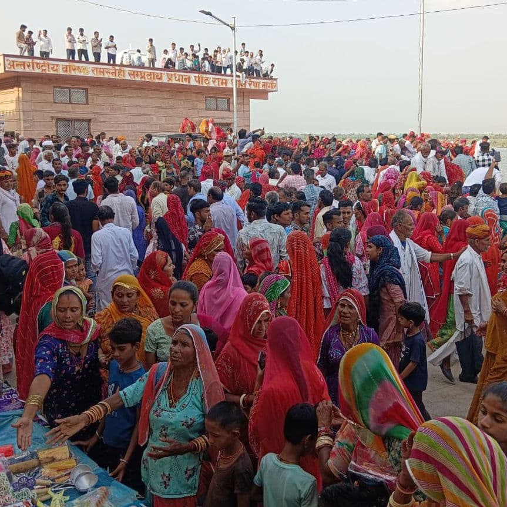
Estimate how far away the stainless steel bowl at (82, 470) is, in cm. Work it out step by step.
Edge pixels: (70, 479), (90, 467)
Actual span ≈ 11.5 cm
Span in pixels = √((90 - 70)² + (479 - 467)²) = 23 px
Focal length ≈ 600 px
Depth = focal length · actual span / span in pixels = 600 · 11.5 / 23 = 300.0 cm
